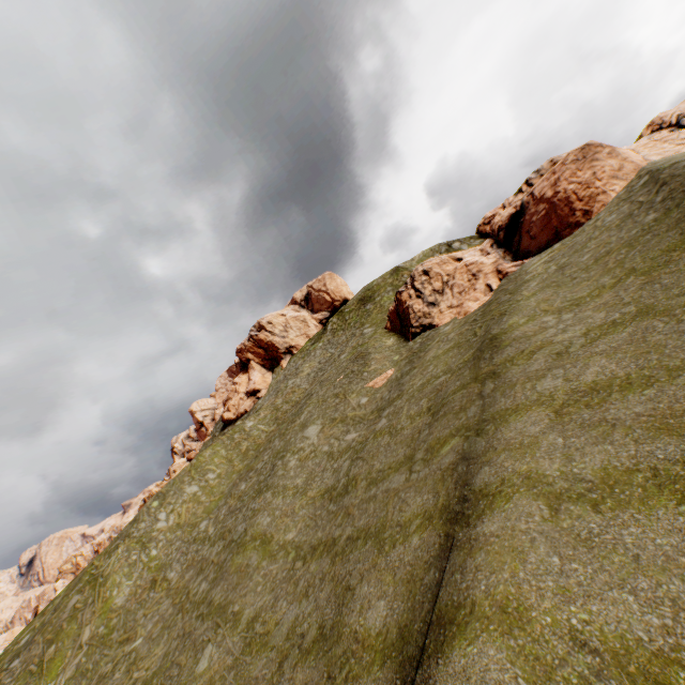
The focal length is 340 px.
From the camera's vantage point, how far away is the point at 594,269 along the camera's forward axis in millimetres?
15562

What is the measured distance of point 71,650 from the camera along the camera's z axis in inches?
826

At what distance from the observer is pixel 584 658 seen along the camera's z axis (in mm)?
4758

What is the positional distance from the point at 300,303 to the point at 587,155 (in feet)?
174

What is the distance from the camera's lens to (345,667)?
27.4 feet

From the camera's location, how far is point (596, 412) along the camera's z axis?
8578 mm

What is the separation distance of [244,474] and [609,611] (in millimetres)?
29514

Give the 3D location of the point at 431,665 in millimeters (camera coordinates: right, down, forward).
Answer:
(1546, 5583, 5926)

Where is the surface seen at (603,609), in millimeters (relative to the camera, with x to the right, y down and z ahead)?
(3918, 4014, 5148)

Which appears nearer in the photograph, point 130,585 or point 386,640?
point 386,640

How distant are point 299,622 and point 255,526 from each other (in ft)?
31.8

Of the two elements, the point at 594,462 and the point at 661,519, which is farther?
the point at 594,462

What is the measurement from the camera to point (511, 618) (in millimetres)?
5578

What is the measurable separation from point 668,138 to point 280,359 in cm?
6118

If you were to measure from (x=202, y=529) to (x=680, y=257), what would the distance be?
104ft

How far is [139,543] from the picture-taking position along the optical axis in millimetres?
27203

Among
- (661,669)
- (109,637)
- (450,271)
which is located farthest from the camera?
(450,271)

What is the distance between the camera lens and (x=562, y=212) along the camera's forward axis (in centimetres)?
2331

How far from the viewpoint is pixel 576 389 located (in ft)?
32.1

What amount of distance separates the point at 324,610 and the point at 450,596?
5731mm

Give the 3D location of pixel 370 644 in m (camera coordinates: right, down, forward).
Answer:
(0.69, 7.35, 8.32)

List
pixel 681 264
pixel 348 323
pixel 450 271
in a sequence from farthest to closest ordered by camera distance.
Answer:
pixel 348 323
pixel 450 271
pixel 681 264

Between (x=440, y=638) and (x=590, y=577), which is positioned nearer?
(x=590, y=577)
